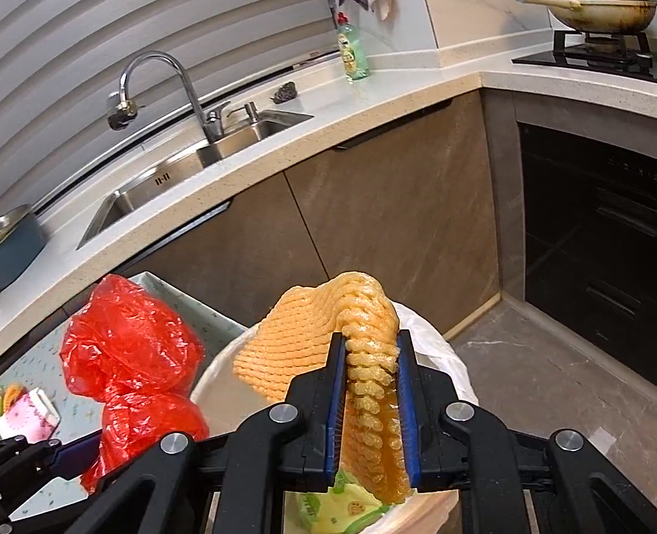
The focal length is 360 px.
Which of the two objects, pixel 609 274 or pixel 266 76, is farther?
pixel 266 76

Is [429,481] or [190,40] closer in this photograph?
[429,481]

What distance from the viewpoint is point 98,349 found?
170mm

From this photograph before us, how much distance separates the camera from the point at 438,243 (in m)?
0.871

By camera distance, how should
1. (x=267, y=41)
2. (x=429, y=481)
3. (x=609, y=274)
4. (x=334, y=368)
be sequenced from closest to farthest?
1. (x=429, y=481)
2. (x=334, y=368)
3. (x=609, y=274)
4. (x=267, y=41)

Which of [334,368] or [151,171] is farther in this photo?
[151,171]

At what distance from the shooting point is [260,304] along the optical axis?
0.729m

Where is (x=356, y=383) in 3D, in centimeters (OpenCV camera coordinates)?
(0.8, 3.5, 10.4)

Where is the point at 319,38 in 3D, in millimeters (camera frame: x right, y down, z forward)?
(-53, -804, 1086)

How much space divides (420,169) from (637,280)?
563 mm

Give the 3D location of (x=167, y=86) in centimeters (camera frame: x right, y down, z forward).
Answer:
(-53.4, -56.4, 96.4)

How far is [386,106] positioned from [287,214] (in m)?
0.283

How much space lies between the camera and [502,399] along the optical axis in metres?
0.871

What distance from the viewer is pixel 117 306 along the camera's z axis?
0.631 ft

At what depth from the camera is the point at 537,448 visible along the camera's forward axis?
0.207 ft

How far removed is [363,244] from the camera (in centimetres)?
77.3

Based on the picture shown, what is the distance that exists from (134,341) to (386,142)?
0.628 meters

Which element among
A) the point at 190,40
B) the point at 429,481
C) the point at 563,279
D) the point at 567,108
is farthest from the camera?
the point at 190,40

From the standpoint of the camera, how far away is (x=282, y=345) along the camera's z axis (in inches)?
6.77

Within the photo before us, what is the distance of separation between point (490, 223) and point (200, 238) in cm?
75.9

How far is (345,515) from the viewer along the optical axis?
11.57 inches

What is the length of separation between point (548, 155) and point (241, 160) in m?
0.640

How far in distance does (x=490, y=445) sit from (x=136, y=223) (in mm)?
621
